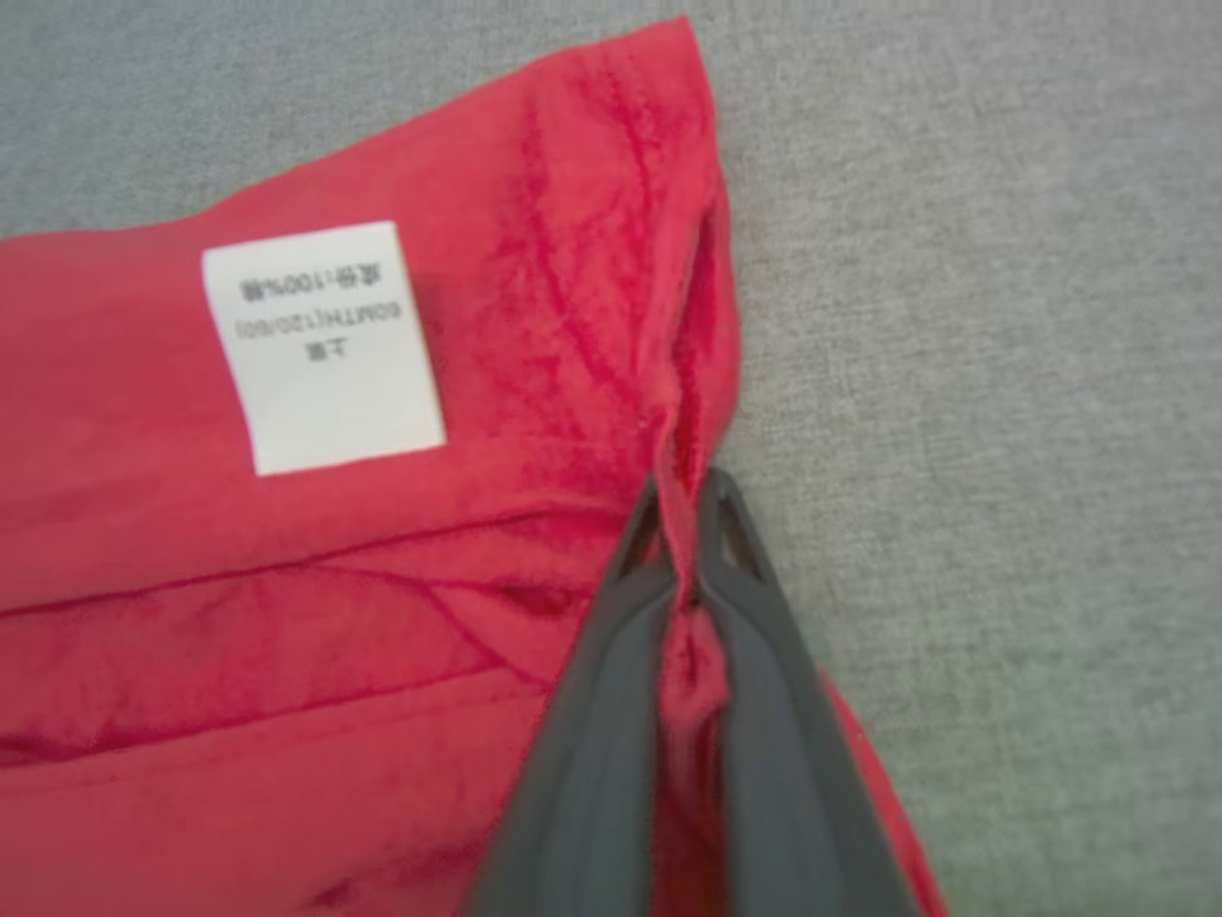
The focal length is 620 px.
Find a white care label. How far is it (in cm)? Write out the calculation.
Location: (311, 301)
Edges: (295, 235), (350, 461)
Apparent size = √((350 − 295)² + (461 − 235)²) = 233 px
Actual size ≈ 3.3 cm
Depth = focal length × actual size ÷ apparent size = 620 × 3.3 ÷ 233 = 8.8 cm
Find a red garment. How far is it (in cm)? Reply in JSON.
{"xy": [266, 647], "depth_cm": 9.5}
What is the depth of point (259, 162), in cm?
12.9
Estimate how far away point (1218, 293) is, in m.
0.10
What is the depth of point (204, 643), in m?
0.10
